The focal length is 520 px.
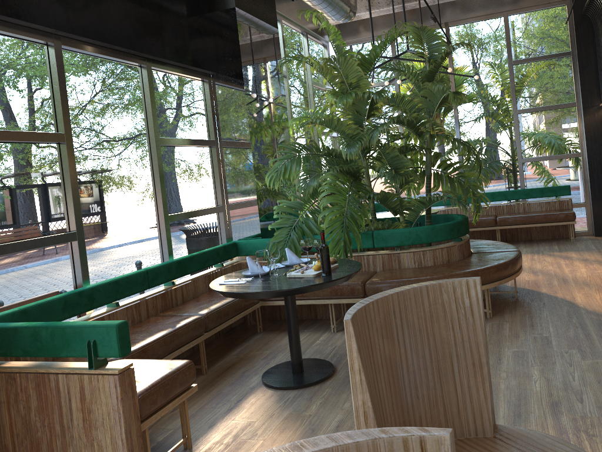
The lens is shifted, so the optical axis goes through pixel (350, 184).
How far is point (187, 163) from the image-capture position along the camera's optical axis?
5.13 m

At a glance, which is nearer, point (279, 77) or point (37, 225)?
point (37, 225)

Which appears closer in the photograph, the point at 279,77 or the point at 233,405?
the point at 233,405

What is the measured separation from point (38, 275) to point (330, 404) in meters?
2.09

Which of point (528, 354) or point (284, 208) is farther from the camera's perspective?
point (284, 208)

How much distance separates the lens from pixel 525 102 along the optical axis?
8649mm

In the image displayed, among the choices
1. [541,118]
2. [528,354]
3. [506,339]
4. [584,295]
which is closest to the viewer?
[528,354]

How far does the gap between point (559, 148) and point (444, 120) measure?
6.32 feet

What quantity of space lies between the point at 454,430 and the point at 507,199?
7655mm

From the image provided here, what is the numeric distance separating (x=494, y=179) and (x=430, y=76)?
3860 mm

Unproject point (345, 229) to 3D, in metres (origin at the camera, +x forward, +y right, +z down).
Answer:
(4.84, -0.04, 0.42)

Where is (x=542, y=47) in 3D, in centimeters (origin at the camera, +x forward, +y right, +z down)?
(852, 312, -223)

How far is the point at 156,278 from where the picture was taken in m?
4.23

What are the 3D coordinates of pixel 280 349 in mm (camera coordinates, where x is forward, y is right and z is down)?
(4437, -593, 1402)

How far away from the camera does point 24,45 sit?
352 centimetres

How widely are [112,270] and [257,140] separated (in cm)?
211

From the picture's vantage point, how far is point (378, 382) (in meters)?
1.22

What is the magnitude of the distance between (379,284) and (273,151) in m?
2.23

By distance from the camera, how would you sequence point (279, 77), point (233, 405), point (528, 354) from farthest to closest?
point (279, 77) → point (528, 354) → point (233, 405)

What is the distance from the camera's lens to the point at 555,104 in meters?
8.50

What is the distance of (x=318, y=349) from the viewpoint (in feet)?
14.2

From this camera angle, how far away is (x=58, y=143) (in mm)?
3692

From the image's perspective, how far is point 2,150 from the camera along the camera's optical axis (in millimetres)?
3295
